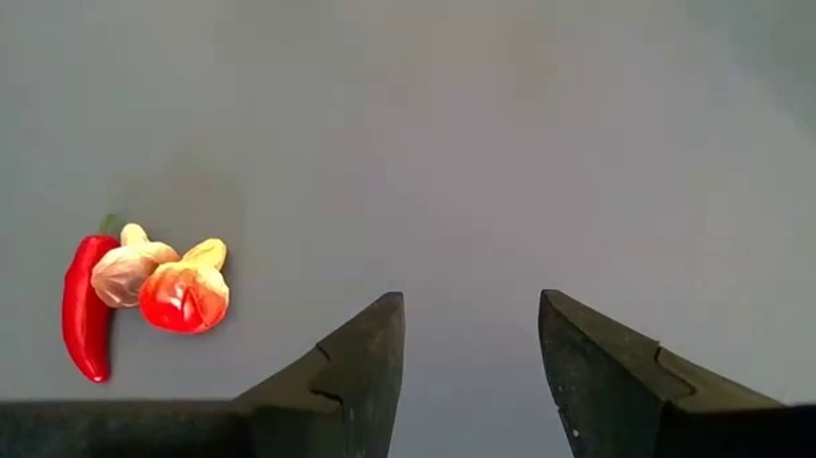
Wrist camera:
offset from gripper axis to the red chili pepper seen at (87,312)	0.131 m to the left, 0.022 m down
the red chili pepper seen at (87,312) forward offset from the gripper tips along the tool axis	0.038 m
